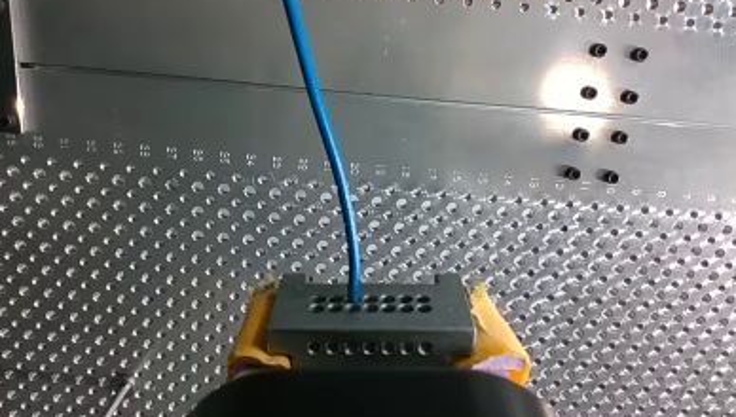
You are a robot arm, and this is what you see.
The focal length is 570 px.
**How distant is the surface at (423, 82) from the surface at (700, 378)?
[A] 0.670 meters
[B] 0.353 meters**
B

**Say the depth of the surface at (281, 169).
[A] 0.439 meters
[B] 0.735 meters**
A

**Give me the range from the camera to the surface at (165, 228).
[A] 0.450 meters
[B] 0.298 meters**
A

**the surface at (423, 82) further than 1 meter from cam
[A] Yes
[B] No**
B

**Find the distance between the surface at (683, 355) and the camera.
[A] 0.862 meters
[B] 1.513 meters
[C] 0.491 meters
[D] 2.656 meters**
C

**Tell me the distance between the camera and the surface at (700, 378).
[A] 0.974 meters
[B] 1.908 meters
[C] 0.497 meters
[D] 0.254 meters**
C

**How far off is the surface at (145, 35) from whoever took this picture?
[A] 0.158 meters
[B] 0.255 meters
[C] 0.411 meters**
C

